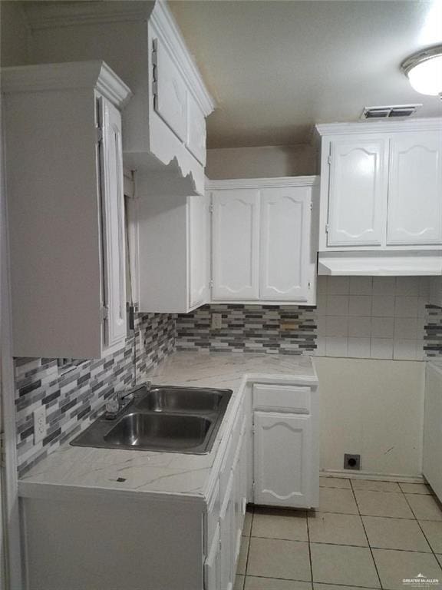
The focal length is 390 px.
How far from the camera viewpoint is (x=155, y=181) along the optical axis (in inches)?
75.5

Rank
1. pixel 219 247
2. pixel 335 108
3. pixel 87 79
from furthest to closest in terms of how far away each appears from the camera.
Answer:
pixel 219 247 > pixel 335 108 > pixel 87 79

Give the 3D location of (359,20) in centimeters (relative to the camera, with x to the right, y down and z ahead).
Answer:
(49, -97, 139)

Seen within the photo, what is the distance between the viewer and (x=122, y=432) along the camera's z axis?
177cm

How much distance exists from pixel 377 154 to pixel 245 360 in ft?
5.18

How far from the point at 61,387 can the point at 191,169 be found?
44.3 inches

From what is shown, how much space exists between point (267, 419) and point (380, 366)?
39.9 inches

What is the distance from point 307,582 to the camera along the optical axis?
1.92m

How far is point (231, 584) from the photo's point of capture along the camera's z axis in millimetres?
1726

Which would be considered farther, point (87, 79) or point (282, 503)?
point (282, 503)

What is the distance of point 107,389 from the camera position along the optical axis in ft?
6.21

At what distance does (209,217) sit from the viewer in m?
2.63

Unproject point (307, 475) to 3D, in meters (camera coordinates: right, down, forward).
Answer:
(0.52, 1.08, 2.36)

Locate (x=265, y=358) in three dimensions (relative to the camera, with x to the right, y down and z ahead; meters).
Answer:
(0.32, 0.45, 2.81)

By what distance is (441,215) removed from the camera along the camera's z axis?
2373 millimetres

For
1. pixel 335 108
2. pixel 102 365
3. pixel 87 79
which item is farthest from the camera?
pixel 335 108

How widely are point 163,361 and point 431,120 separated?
2271mm

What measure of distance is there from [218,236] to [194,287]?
0.56 m

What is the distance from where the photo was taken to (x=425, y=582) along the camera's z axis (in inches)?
75.8

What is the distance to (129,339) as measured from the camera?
2164 mm

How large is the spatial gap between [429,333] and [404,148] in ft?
4.17

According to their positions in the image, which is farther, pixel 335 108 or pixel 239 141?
pixel 239 141
